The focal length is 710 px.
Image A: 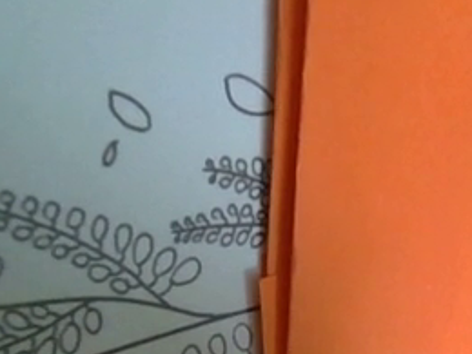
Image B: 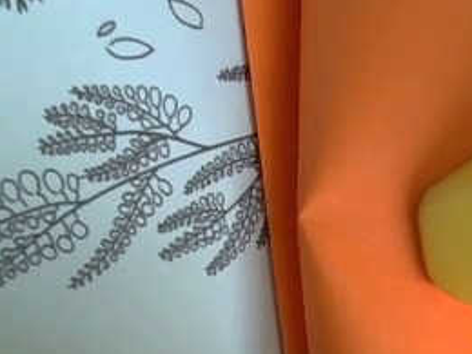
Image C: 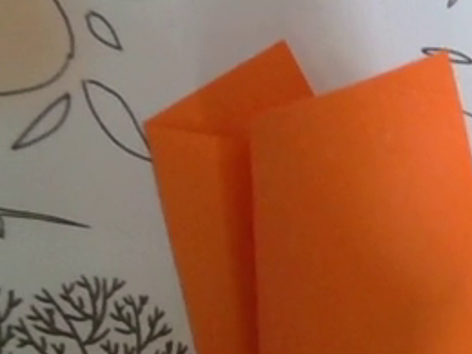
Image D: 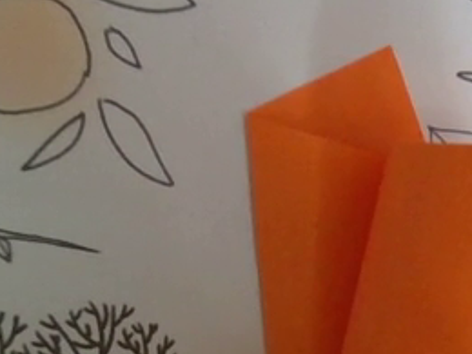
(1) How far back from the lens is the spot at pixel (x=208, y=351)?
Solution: About 3.1 inches
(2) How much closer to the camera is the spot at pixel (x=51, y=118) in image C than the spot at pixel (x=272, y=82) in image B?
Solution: 1.0 inches
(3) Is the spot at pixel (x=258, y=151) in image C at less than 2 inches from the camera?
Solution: No
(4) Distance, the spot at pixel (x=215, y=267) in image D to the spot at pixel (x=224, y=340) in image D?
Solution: About 0.3 inches
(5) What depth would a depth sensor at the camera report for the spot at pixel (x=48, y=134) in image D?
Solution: About 2.9 inches
